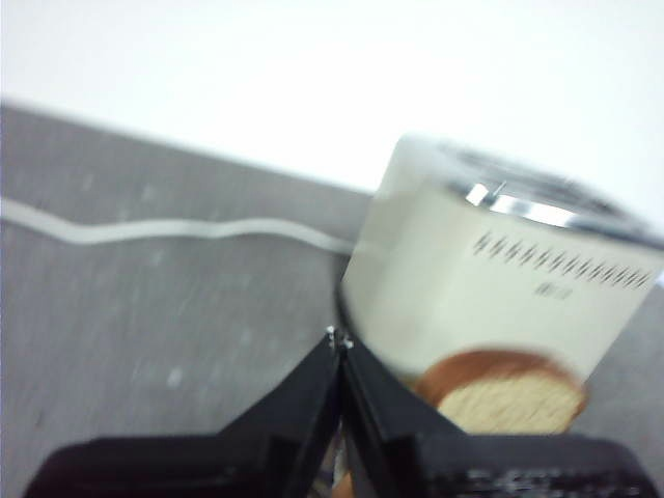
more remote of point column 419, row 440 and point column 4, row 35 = Point column 4, row 35.
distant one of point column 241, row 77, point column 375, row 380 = Point column 241, row 77.
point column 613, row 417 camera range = 19 inches.
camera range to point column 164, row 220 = 21 inches.
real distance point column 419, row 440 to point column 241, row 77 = 29 inches.
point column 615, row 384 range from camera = 21 inches.
